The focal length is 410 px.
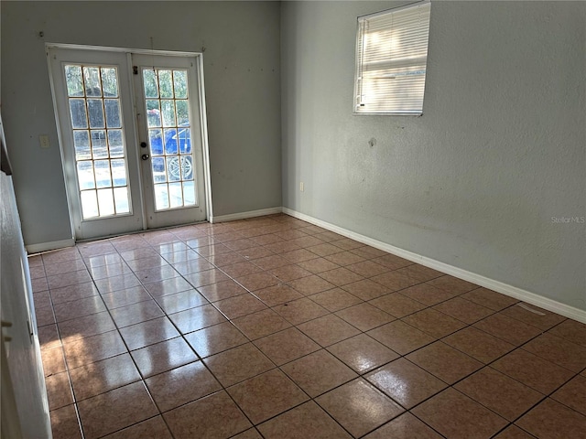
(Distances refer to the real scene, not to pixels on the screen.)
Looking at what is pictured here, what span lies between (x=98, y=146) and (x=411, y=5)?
10.8 feet

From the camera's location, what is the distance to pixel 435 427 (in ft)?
6.02

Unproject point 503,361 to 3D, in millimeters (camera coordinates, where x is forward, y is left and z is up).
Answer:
(2293, -1170, -793)

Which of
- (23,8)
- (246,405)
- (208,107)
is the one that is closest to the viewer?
(246,405)

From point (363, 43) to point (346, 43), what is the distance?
8.6 inches

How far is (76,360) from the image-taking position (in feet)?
7.60

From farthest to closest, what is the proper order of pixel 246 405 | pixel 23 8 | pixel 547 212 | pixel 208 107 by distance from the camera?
pixel 208 107 > pixel 23 8 > pixel 547 212 > pixel 246 405

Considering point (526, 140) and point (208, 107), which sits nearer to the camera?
point (526, 140)

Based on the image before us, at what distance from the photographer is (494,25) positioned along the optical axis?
2.87 m

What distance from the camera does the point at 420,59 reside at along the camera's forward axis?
11.3 ft

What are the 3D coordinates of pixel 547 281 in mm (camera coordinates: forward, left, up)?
(2846, -1756, -427)

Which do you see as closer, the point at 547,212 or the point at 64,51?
the point at 547,212

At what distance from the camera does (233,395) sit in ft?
6.68

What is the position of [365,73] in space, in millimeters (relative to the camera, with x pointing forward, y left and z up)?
(3988, -705, 1414)

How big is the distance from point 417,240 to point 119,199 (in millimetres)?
3185

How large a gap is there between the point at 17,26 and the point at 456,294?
4352 millimetres

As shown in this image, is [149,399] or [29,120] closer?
[149,399]

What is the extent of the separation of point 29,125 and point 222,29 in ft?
7.33

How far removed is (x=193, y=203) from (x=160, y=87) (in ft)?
4.57

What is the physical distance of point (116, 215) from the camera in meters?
4.56

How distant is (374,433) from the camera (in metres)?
1.80

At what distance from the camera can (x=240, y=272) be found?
356 centimetres

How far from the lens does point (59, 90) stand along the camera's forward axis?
4008mm
